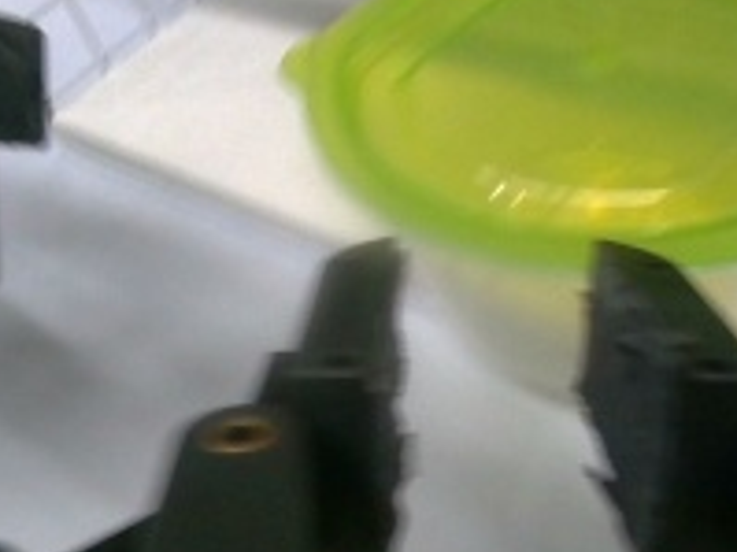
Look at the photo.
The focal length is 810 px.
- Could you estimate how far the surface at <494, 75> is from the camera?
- About 16 cm
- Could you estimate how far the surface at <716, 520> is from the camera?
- About 8 cm
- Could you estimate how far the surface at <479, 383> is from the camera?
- About 19 cm
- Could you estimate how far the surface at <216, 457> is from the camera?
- About 7 cm
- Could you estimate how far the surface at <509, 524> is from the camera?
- About 17 cm
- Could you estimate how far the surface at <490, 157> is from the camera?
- About 14 cm
